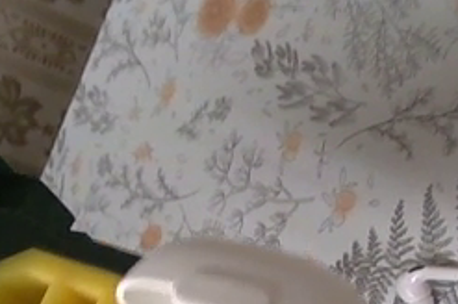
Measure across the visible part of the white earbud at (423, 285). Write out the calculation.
Physical size ≈ 2.4 cm
Opposite edges: (407, 302), (443, 266)
Apparent size = sqrt((443 - 407)^2 + (302 - 266)^2) = 51 px
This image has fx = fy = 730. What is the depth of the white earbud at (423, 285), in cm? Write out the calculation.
Distance = focal length * physical size / apparent size = 730 * 2.4 / 51 = 34.4 cm
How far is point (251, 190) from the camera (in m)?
0.439
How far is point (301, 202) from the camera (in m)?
0.410
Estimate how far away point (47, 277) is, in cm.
14.2
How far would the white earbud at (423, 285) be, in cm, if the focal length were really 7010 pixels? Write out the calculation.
Distance = focal length * physical size / apparent size = 7010 * 2.4 / 51 = 329.9 cm
